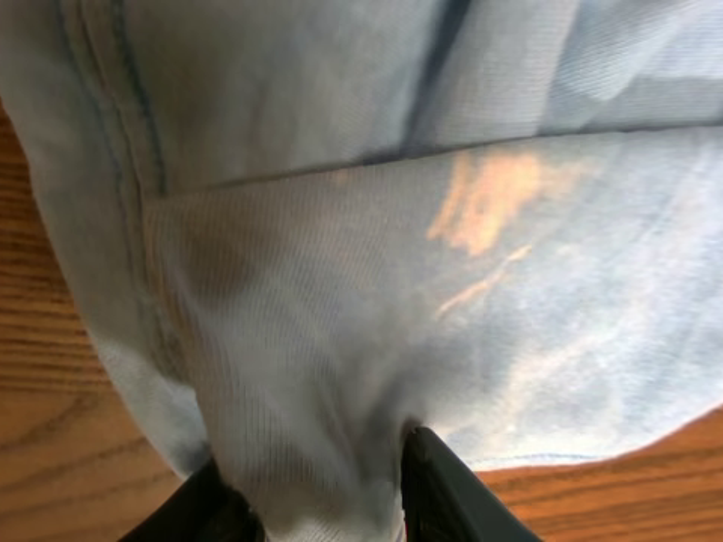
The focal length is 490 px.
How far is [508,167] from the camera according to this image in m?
0.101

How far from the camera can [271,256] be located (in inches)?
3.73

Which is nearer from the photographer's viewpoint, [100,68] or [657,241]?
[100,68]

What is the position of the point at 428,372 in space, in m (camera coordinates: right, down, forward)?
(0.015, 0.023, 0.113)

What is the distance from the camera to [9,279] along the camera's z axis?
0.096 m

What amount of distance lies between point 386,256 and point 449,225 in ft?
0.048

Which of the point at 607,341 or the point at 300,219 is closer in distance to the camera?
the point at 300,219

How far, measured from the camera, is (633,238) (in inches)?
4.47

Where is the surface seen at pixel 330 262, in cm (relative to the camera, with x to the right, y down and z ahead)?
(-0.6, -0.2, 9.8)

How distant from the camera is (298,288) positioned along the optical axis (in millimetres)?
97

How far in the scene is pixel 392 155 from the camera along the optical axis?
0.322ft

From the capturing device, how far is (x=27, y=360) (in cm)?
10.3

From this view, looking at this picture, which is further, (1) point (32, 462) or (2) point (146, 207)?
(1) point (32, 462)

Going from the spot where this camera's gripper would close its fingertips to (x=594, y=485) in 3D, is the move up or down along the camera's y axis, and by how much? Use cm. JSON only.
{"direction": "down", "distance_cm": 3.7}

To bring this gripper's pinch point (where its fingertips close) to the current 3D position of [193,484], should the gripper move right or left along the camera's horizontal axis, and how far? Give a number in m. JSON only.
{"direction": "left", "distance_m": 0.018}

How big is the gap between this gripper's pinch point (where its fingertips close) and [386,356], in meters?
0.022

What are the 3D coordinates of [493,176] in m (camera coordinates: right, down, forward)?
(0.027, -0.019, 0.101)

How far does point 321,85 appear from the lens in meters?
0.090

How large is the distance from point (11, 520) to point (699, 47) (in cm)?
19.5

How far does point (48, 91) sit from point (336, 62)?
0.165 feet

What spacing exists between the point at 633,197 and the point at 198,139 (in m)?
0.093

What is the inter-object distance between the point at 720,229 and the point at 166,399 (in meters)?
0.134

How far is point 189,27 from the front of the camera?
3.22 inches

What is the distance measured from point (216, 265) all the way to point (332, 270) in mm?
23

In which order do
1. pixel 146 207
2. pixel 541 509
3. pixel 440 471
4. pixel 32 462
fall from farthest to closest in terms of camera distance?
pixel 541 509 → pixel 32 462 → pixel 146 207 → pixel 440 471

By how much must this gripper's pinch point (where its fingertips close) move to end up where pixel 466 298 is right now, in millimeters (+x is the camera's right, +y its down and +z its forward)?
(28, -28, 15)

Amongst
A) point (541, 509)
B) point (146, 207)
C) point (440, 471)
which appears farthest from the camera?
point (541, 509)
